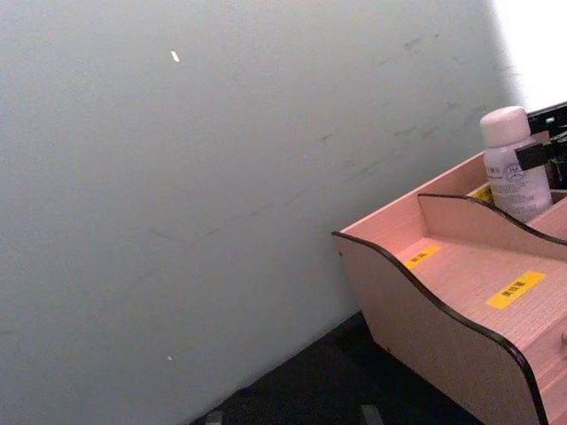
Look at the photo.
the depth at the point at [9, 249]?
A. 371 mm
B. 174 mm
A.
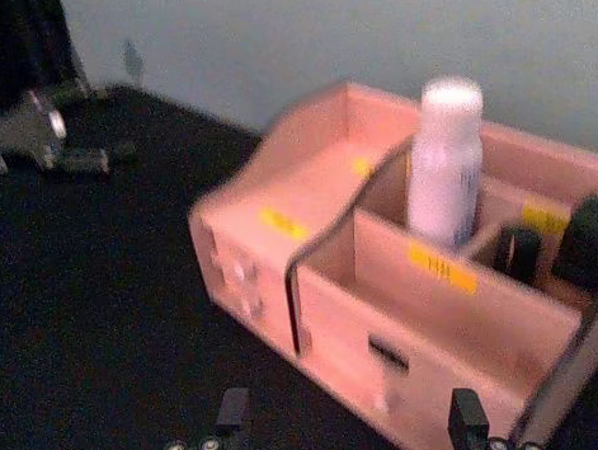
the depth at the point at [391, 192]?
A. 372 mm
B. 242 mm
A.
